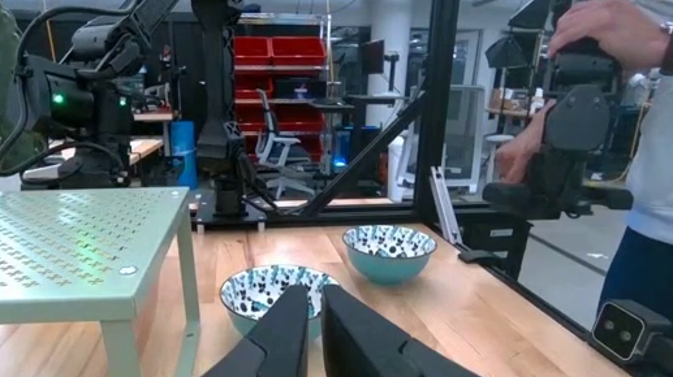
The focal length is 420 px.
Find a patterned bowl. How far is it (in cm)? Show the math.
Position in the image: (395, 261)
Endpoints: (349, 255), (430, 255)
Size in pixels = 430 − 349 = 81 px
Actual size ≈ 9.5 cm
Distance from the camera = focal length × actual size ÷ size in pixels = 420 × 9.5 ÷ 81 = 49.3 cm
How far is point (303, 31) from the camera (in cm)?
452.8
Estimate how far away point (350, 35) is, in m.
4.343
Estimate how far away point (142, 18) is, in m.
0.513
